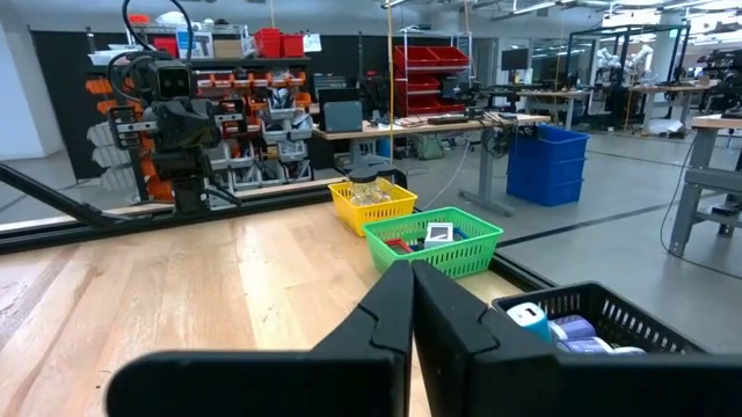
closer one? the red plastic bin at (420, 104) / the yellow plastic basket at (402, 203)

the yellow plastic basket

